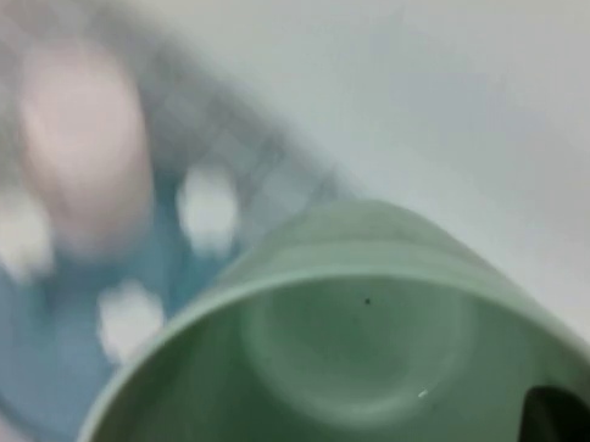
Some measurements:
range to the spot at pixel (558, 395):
11 centimeters.
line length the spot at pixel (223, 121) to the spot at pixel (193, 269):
12 centimeters.
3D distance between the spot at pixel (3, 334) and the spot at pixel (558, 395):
42 centimeters.
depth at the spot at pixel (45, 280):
47 centimeters.
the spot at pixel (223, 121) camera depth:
55 centimeters.
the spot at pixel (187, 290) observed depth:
49 centimeters.
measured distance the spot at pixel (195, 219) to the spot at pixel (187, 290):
5 centimeters.
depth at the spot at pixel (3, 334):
46 centimeters.
